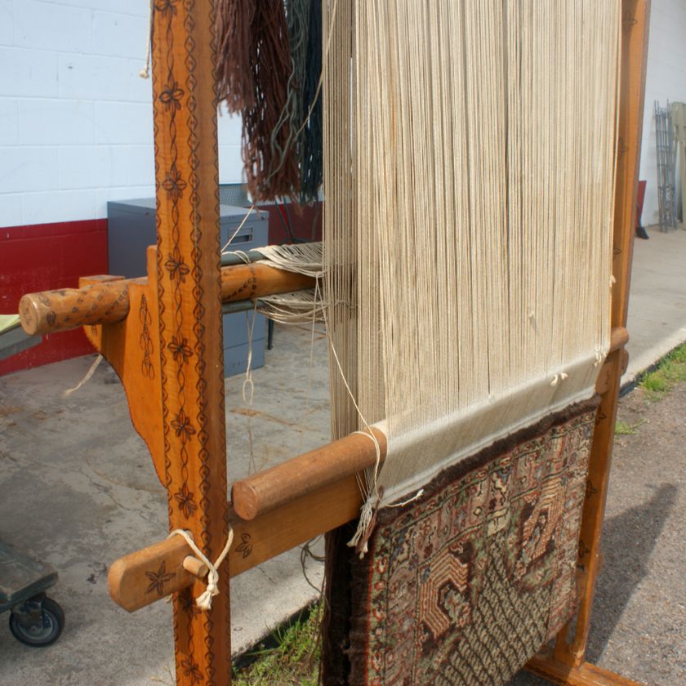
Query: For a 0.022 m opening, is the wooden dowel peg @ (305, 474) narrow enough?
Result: No
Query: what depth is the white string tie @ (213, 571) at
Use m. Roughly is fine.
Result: 1.7
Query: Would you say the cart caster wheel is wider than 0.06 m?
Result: Yes
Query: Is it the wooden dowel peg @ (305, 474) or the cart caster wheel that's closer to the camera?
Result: wooden dowel peg
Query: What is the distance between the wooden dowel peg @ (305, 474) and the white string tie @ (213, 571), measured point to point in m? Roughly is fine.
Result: 0.2
